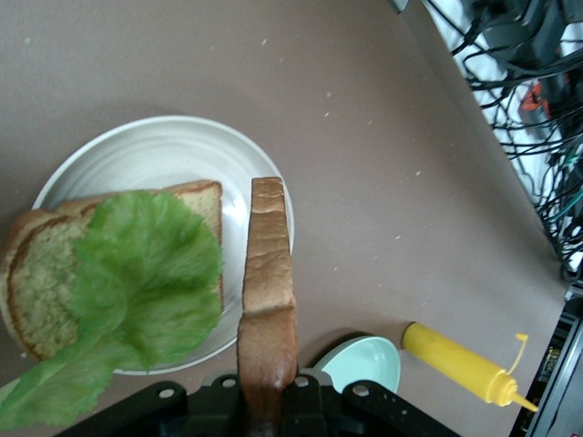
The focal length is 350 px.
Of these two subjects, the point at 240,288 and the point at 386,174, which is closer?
the point at 240,288

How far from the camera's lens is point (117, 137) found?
0.232 meters

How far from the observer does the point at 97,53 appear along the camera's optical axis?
225mm

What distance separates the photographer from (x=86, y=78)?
0.224 m

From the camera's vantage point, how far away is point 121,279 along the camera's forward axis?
0.679 feet

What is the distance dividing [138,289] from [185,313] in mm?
32

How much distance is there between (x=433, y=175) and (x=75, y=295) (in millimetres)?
449

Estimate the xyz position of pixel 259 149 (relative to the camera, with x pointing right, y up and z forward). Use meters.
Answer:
(-0.029, 0.059, 0.288)

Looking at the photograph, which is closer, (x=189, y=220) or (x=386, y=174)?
(x=189, y=220)

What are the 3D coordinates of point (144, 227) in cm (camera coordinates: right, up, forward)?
(-9.3, -0.3, 21.7)

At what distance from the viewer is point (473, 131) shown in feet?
1.746

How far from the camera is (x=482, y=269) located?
682mm

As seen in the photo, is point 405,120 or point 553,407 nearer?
point 405,120

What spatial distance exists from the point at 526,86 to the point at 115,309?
68.0cm

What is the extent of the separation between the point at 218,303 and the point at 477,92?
1.602ft

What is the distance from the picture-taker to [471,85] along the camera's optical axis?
1.632ft

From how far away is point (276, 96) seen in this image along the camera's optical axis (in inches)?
12.25
